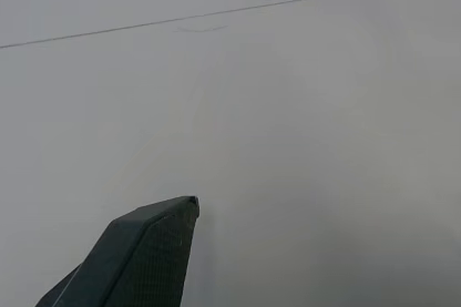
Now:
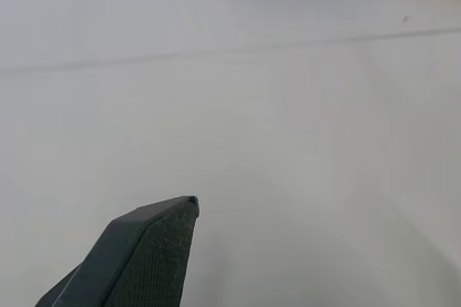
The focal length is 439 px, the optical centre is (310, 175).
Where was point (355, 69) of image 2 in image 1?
[360, 30]
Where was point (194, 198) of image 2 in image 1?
on the gripper
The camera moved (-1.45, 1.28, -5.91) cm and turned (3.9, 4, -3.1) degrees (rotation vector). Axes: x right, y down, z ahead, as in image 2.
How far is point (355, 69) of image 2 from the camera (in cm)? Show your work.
Match in image 1: (360, 30)
Lens distortion: small
Without the rotation = (360, 30) rotated by (-3.9, -4, 3.1) degrees = (335, 65)
Disparity in x = 335 - 355 = -20 px
Pixels from centre = 335 - 310 = 25 px
Depth = (focal length * move right - pixels from centre * move ahead) / disparity = (439 * (-1.45) - 25 * (-5.91)) / (-20) = (-636.55 - (-147.75)) / (-20) = -488.8 / (-20) = 24.4 cm
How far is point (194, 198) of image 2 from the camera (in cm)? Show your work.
Match in image 1: it moves with the camera, so can't triangulate
Depth by eye: about 10.1 cm
